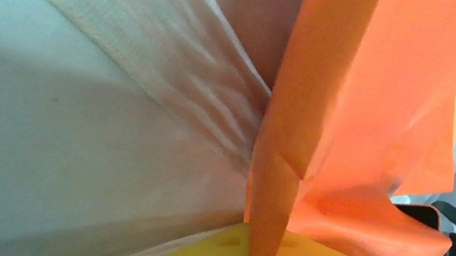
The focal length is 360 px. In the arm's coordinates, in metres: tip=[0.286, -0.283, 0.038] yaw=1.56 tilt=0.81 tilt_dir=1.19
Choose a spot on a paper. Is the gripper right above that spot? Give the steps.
Paper: pixel (404, 46)
Going straight down, the gripper lands at: (202, 190)
Gap right in the image ≈ 0.104 m
Gap up in the image ≈ 0.009 m
Image right, in the arm's axes = (cos(yaw), sin(yaw)) = (cos(1.56), sin(1.56)) = (0.011, 1.000)
Image up, in the arm's axes = (-sin(yaw), cos(yaw)) = (-1.000, 0.011)
Move = gap right × image right + gap up × image up = 0.104 × (0.011, 1.000) + 0.009 × (-1.000, 0.011) = (-0.008, 0.104) m
Target = tip + move = (0.286, -0.283) + (-0.008, 0.104) = (0.278, -0.179) m
Length of the move = √((-0.008)² + 0.104²) = 0.104 m
Lined up (within 0.02 m)? 0.104 ≥ 0.02, so no
